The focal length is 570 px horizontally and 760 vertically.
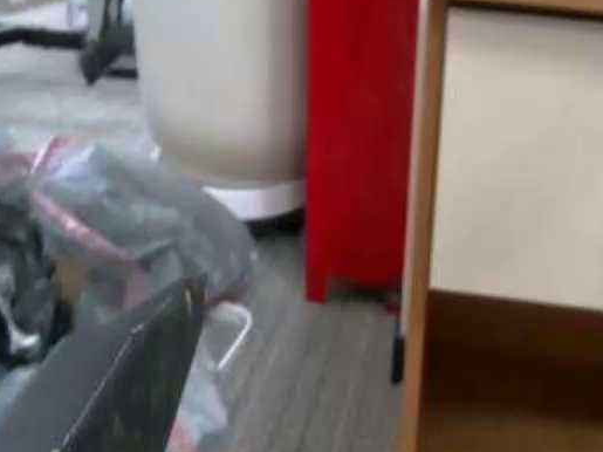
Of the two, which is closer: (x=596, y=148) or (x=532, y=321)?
(x=596, y=148)

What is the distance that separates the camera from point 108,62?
4.827ft

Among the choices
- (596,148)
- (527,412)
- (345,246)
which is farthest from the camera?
(345,246)

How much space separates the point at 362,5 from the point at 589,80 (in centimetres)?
52.8

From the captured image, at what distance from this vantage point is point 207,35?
1000 millimetres

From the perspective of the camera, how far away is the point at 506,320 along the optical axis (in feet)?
2.376

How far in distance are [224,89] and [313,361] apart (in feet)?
1.294

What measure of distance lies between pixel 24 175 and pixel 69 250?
16.8 cm

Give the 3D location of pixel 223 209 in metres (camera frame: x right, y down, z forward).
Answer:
(-0.118, -0.018, 0.926)

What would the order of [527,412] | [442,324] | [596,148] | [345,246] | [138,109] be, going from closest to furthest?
[596,148], [527,412], [442,324], [345,246], [138,109]

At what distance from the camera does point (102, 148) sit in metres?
0.794

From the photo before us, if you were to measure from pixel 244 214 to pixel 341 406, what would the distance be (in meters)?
0.428

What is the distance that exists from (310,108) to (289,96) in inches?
6.93

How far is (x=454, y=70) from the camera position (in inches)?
14.21

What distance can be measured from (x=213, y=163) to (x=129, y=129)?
0.694 m

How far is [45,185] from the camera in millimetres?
781

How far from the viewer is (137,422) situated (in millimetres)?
98

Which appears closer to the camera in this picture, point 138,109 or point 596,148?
point 596,148

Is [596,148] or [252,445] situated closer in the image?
[596,148]

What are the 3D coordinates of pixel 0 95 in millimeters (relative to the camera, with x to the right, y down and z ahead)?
(-923, -300, 1966)

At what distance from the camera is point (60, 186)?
2.556 ft

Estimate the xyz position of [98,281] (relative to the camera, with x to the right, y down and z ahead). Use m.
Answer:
(-0.265, 0.057, 0.811)

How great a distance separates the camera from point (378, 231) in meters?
0.929
